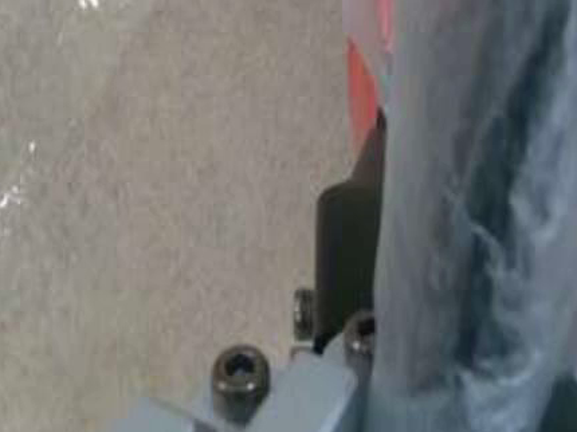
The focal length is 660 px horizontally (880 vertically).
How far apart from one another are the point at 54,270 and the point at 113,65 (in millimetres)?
107

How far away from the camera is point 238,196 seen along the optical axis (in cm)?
42.8

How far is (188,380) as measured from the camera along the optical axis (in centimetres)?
42.6

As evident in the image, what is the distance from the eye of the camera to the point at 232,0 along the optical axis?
1.416 feet

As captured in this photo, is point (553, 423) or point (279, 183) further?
point (279, 183)

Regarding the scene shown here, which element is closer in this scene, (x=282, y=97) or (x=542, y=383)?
(x=542, y=383)

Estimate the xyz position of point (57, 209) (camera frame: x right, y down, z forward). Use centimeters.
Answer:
(-15.0, -0.4, 43.7)

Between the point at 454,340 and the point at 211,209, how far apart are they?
0.363 m

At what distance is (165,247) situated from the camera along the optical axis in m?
0.430

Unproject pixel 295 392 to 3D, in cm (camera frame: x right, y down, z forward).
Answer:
(0.1, 1.7, 8.7)

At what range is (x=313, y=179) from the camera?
0.425 m

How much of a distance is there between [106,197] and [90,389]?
0.093 meters

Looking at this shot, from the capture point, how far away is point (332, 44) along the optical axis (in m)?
0.427

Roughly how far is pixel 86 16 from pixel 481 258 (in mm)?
415

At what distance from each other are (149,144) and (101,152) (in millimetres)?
32

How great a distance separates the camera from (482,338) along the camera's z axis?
0.233 ft

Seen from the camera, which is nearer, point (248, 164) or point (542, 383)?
point (542, 383)

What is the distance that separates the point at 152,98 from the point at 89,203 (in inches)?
2.57

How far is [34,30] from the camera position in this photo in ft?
1.450

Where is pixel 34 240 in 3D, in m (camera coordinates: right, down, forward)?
(-0.165, 0.011, 0.437)

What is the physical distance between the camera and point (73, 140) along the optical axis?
0.437 metres
